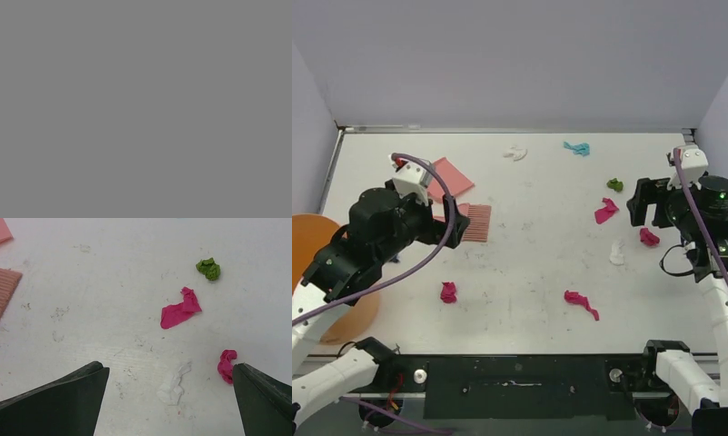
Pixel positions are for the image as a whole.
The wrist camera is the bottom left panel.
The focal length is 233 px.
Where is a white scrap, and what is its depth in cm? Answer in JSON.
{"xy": [173, 386], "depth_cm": 38.2}
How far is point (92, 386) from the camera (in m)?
0.122
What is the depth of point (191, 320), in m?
0.421
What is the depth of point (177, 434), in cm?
37.2
